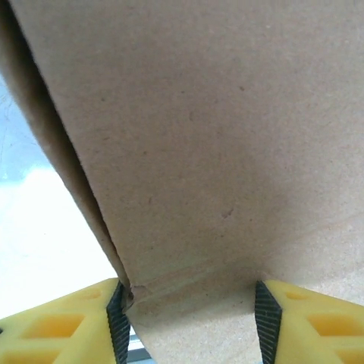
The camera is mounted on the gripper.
Q: Alignment to the cardboard at [241, 136], two components please: lateral and vertical. Answer in cm.
A: 1.1 centimetres right; 5.1 centimetres up.
